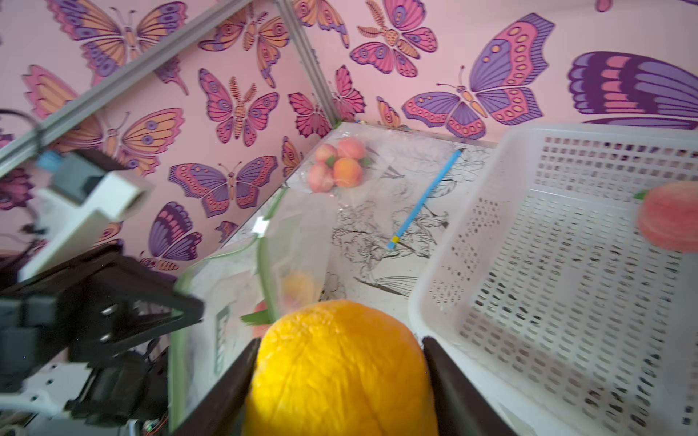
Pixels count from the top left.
If a depth cutoff kept only the closer of the round yellow-orange fruit at (340, 379) and the peach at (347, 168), would the round yellow-orange fruit at (340, 379) be kept?
yes
Poking the white perforated plastic basket at (556, 306) so it moves away from the image's vertical centre line: left or right side?
left
Reading the image line by line, starting at the top like a page of text, which of the round yellow-orange fruit at (340, 379) or the peach comes later?
the round yellow-orange fruit
To bring the camera into contact with one of the peach or the round yellow-orange fruit at (340, 379), which needs more travel?
the peach
